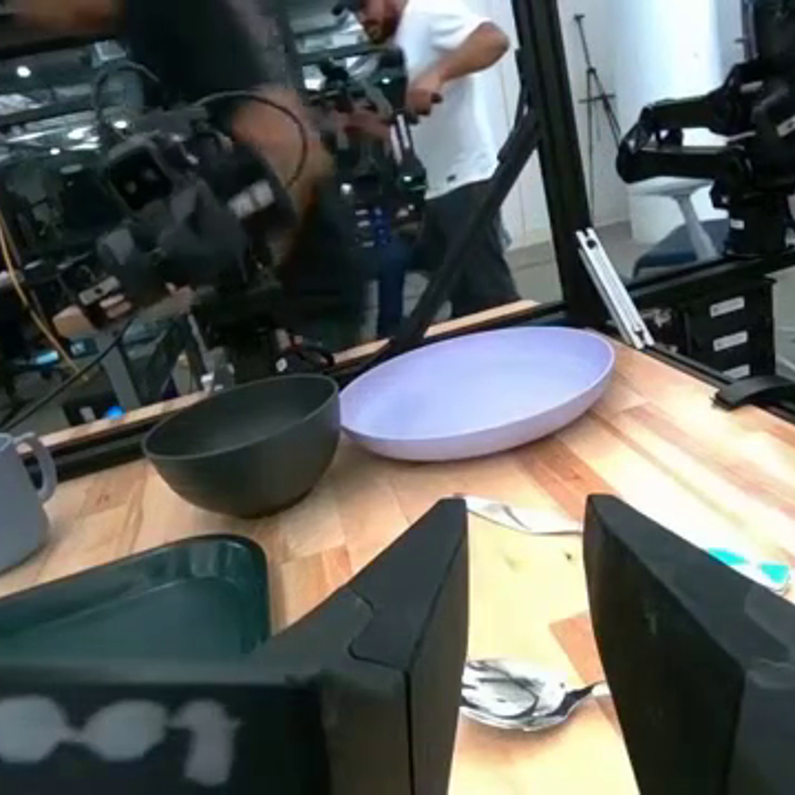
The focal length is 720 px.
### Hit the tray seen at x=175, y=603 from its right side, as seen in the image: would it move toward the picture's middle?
no

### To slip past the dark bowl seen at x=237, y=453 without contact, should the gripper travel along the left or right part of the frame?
right

